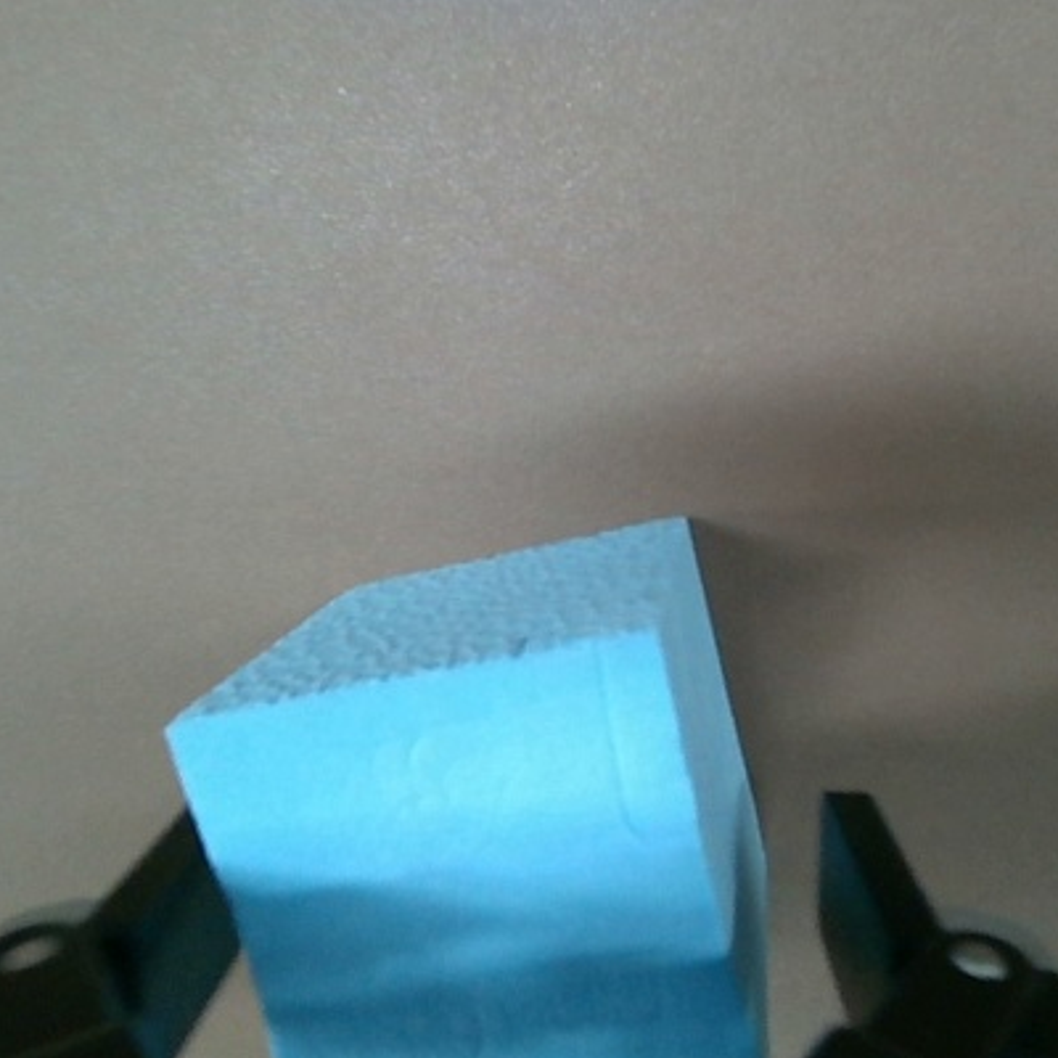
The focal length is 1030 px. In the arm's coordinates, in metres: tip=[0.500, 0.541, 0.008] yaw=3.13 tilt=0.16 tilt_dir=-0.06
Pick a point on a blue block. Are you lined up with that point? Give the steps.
Blue block: at (485, 842)
Spot straight below the gripper: (547, 818)
Offset right in the image ≈ 0.005 m, ignoring height (the point only appears left of the landing spot because of the viewpoint)
Offset up in the image ≈ 0.023 m, ignoring height (the point only appears below the landing spot because of the viewpoint)
Image right, in the arm's axes = (cos(yaw), sin(yaw)) = (cos(3.13), sin(3.13)) = (-1.000, 0.012)
Image up, in the arm's axes = (-sin(yaw), cos(yaw)) = (-0.012, -1.000)
Move = offset right × image right + offset up × image up = 0.005 × (-1.000, 0.012) + 0.023 × (-0.012, -1.000) = (-0.005, -0.023) m
New position = tip + move = (0.500, 0.541) + (-0.005, -0.023) = (0.495, 0.518) m
Distance to move = √((-0.005)² + (-0.023)²) = 0.024 m
Lined up (within 0.02 m)? 0.024 ≥ 0.02, so no
